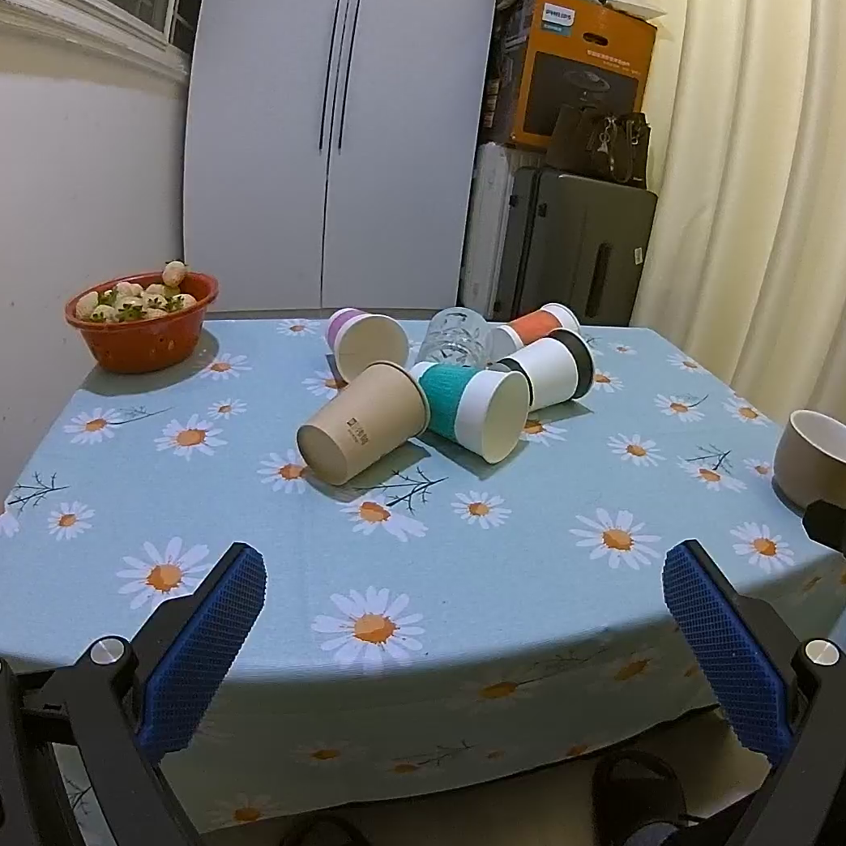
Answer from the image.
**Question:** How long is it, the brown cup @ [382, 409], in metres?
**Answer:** It's about 0.102 metres long.

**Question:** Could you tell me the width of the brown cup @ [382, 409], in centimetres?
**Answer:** Approximately 5.7 centimetres.

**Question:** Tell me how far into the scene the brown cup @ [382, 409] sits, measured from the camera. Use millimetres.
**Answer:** 361 millimetres, roughly.

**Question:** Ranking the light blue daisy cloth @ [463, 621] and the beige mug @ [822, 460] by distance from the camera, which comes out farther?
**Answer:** The beige mug sits farther back.

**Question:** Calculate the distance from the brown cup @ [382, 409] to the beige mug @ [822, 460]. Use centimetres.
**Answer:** Around 37.3 centimetres.

